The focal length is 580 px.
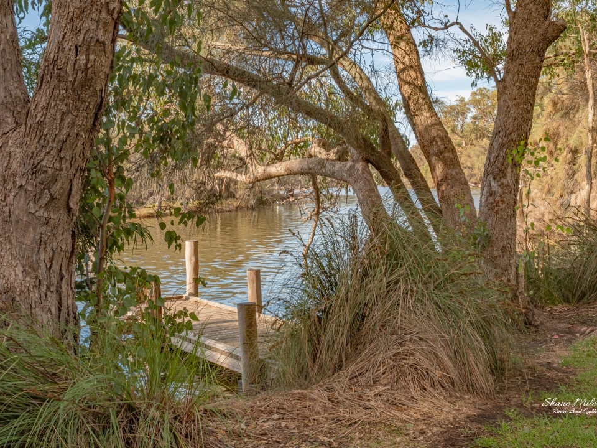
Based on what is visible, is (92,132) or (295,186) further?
(295,186)

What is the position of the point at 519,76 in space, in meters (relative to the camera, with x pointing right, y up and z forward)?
(2.45, 1.63, 6.47)

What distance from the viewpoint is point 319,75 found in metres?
6.65

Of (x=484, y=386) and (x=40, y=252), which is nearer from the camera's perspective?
(x=40, y=252)

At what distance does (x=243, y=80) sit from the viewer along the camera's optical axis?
6545 mm

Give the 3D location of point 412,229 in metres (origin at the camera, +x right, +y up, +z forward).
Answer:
(0.91, -0.04, 4.65)

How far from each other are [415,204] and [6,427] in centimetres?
377

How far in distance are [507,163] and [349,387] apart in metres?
3.74

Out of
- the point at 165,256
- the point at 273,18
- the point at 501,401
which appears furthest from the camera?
the point at 165,256

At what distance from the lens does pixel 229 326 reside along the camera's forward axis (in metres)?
9.51

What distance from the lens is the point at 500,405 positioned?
12.3 feet

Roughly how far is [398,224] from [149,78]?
2.17 metres

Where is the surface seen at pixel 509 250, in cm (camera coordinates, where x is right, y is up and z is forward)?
(238, -30, 659)

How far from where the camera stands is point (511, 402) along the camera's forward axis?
3824 millimetres

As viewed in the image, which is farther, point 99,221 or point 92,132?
point 99,221

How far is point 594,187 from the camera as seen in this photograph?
1949 cm

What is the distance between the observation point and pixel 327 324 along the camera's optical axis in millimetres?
4284

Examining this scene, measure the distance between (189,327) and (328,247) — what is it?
1.25 metres

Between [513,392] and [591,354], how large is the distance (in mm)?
1391

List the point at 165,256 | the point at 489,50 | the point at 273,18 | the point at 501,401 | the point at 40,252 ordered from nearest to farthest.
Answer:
the point at 40,252, the point at 501,401, the point at 273,18, the point at 489,50, the point at 165,256

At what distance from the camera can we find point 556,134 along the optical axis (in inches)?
884

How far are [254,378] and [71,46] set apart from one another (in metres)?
3.52

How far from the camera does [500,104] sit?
668 centimetres
